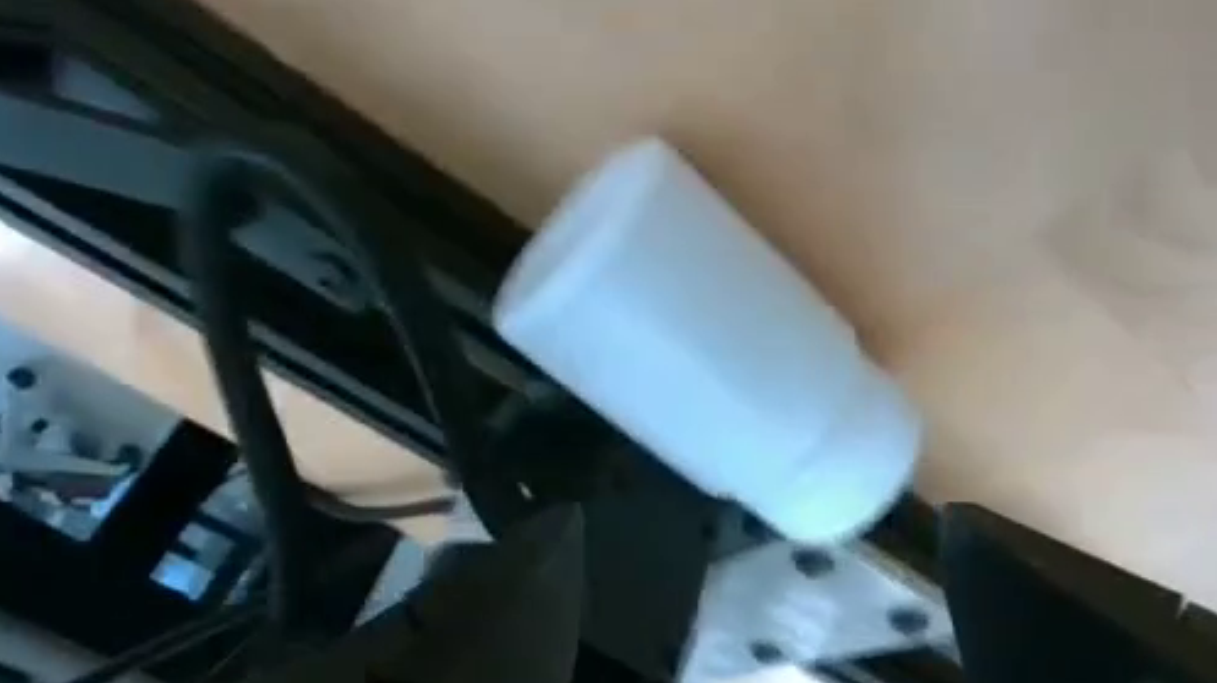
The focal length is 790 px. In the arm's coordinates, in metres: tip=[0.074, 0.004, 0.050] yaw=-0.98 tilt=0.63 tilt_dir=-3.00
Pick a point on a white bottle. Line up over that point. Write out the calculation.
White bottle: pixel (703, 375)
Where the gripper would land: (813, 349)
Offset right in the picture ≈ -0.015 m
Offset up in the picture ≈ 0.001 m
Picture right, in the arm's axes = (cos(yaw), sin(yaw)) = (cos(-0.98), sin(-0.98)) = (0.557, -0.830)
Picture up, in the arm's axes = (-sin(yaw), cos(yaw)) = (0.830, 0.557)
Move = offset right × picture right + offset up × picture up = -0.015 × (0.557, -0.830) + 0.001 × (0.830, 0.557) = (-0.008, 0.013) m
New position = tip + move = (0.074, 0.004) + (-0.008, 0.013) = (0.066, 0.017) m
Distance to move = √((-0.008)² + 0.013²) = 0.015 m
Lined up to begin with (within 0.02 m)? 0.015 < 0.02, so yes
